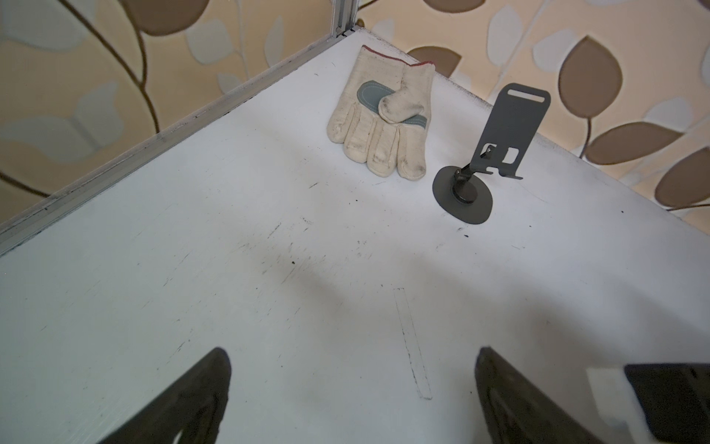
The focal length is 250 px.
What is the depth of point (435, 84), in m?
0.43
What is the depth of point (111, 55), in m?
0.24
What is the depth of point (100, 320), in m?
0.19
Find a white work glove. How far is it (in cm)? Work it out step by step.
Pixel: (381, 128)
Edge pixels: (338, 102), (428, 125)
Span in pixels = sqrt((428 - 338)^2 + (125 - 102)^2) = 93 px
True span ≈ 13.1 cm
Depth = focal length * true span / span in pixels = 250 * 13.1 / 93 = 35.2 cm
